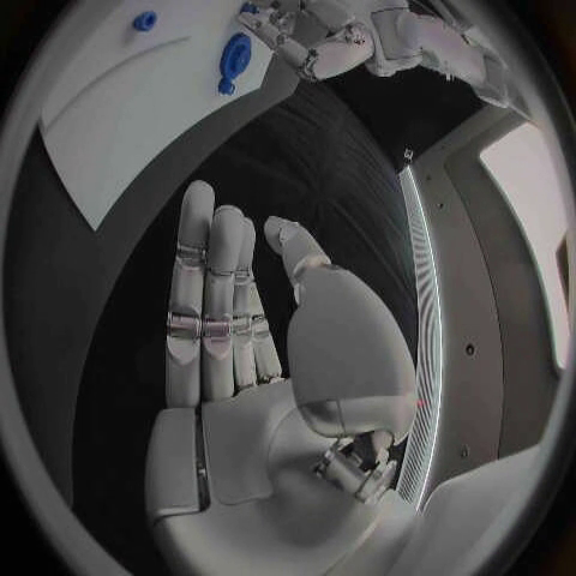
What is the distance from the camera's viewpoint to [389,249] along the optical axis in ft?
3.878

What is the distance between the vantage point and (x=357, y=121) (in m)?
1.793

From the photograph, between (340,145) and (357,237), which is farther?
(340,145)

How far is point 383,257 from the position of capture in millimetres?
1089

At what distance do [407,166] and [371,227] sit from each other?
2338 millimetres

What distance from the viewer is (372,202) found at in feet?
4.018

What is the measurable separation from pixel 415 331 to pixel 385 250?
693 mm

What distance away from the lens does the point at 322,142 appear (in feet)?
3.476

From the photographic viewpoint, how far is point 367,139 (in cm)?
176.6

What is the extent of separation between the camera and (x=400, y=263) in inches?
49.01

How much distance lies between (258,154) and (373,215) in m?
0.991

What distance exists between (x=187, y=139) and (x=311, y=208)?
714 millimetres

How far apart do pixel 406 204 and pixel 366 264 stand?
1.880m

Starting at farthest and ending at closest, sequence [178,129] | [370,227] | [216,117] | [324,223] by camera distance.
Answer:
[370,227] → [324,223] → [216,117] → [178,129]

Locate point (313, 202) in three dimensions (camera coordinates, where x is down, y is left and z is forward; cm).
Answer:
(-37.6, -16.7, 83.1)

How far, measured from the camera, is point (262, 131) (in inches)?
30.64

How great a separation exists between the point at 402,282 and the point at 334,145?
1123 millimetres

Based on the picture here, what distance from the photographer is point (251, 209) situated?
636 mm

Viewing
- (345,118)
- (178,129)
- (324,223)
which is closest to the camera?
(178,129)

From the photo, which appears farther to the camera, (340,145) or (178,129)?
(340,145)

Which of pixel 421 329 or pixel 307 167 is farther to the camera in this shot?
pixel 421 329

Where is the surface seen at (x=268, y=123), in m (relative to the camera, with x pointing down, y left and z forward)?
(-0.839, 0.097, 0.822)

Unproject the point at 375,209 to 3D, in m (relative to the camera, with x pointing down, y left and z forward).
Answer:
(-0.545, -0.798, 1.212)
